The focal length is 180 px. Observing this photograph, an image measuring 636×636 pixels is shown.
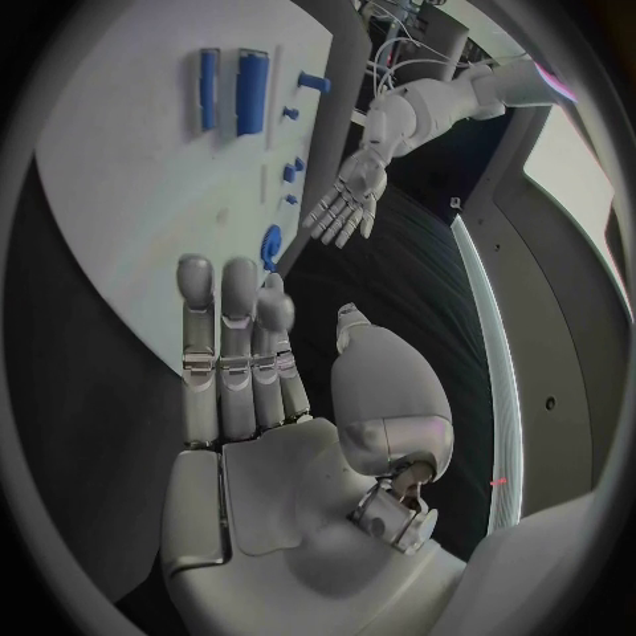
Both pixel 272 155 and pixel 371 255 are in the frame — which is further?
pixel 371 255

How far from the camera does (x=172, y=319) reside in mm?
139

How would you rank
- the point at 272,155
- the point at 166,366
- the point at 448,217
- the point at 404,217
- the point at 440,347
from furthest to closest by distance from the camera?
the point at 448,217 > the point at 404,217 > the point at 440,347 > the point at 272,155 > the point at 166,366

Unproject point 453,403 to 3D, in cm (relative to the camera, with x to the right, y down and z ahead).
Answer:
(84.6, 41.5, 83.0)

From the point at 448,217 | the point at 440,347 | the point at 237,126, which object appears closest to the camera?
the point at 237,126

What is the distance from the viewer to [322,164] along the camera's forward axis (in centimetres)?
44.1

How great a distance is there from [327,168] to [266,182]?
0.386 meters

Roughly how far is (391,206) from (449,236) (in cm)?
135.9

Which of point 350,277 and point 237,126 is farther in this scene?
point 350,277

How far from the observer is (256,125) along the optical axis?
119mm

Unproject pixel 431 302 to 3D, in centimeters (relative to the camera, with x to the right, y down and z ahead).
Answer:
(91.9, -9.2, 121.1)

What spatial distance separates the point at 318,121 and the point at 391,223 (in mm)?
1623

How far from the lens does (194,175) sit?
11.4 centimetres

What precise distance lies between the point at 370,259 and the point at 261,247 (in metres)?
1.058

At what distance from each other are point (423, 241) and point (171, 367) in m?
2.232

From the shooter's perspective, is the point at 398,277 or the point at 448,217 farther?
the point at 448,217

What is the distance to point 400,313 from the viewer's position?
3.394 feet

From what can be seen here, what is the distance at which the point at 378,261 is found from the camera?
48.10 inches

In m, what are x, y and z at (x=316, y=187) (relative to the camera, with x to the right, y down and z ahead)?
(0.008, -0.307, 0.472)

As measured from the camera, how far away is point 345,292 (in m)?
0.973

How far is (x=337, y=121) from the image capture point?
1.249 ft

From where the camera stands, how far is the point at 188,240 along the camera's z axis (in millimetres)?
130
